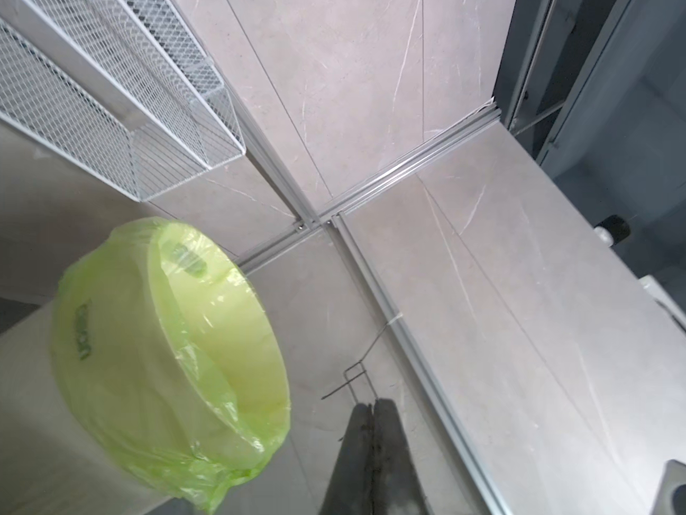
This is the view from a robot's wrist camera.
### From this vantage point, how far off is the point at (124,209) (m)?
0.568 meters

### depth of the point at (422,179) relative to the point at (61,203), how much more
Use m.
0.337 meters

### From the camera, how far is the point at (469,329) (m)?
0.728 meters

### Please tell me the depth of the point at (11,184) as seen from the camera. Use m.
0.459 meters

### What's the straight distance from the point at (469,329) over to the point at (422,179) (m)?
0.347 meters

### Give the depth of the point at (43,462) relative to the camera. Use m.
0.325 meters

### Does the gap between the lens and the point at (467,338) exceed 1 meter? Write 1 for yes and 0 for no.
0

